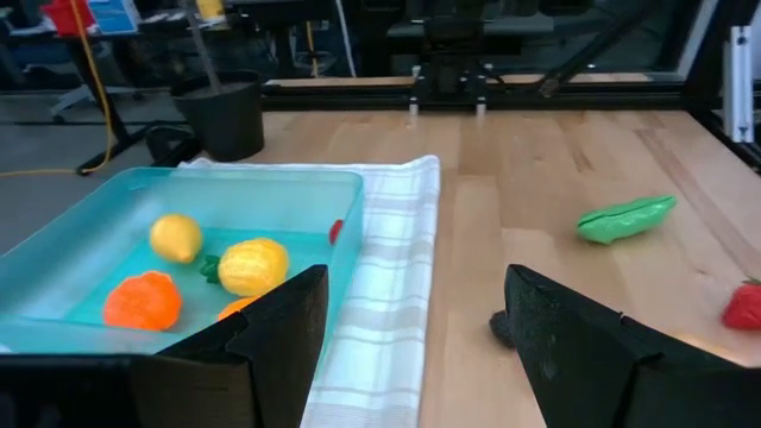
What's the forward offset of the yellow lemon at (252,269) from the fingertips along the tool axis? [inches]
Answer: 6.6 inches
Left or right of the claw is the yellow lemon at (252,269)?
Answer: Left
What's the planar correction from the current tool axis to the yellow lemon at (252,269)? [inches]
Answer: 4.4 inches left, then 3.2 inches down
